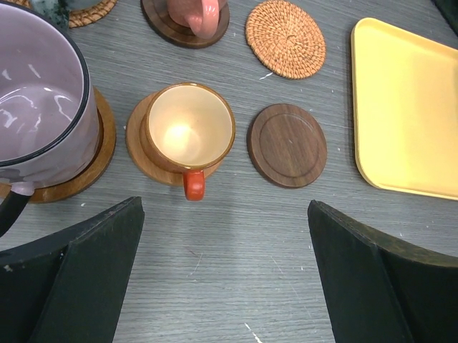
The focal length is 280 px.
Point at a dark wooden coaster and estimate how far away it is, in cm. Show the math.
Pixel: (287, 141)
Edge pixels: (257, 115), (318, 176)
Apparent size = sqrt((318 - 257)^2 + (176 - 115)^2) = 86 px
Actual size: about 8.8 cm
Depth = focal length * actual size / apparent size = 280 * 8.8 / 86 = 28.7 cm
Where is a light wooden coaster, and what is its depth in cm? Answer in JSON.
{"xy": [172, 179], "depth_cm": 24.1}
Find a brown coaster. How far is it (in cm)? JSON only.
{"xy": [179, 35], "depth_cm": 27.0}
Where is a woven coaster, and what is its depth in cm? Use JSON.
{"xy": [285, 37], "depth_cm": 31.2}
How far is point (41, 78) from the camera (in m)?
0.19
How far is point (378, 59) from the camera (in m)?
0.36
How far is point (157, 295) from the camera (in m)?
0.23
